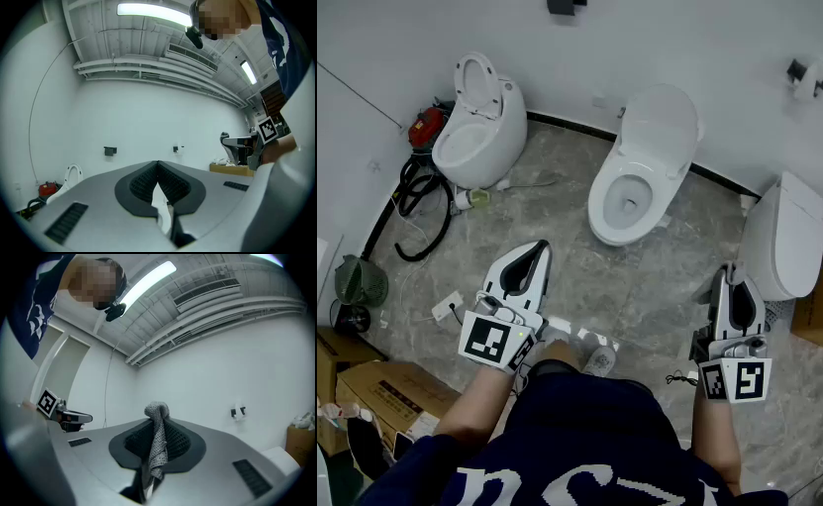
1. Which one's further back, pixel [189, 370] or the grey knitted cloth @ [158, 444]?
Pixel [189, 370]
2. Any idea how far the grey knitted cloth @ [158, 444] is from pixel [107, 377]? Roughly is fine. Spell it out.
Two hundred thirty-seven centimetres
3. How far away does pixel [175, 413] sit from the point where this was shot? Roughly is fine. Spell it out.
One hundred thirty-four centimetres
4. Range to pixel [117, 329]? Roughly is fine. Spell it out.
One hundred seventy-six centimetres
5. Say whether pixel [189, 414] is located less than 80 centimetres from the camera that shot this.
No
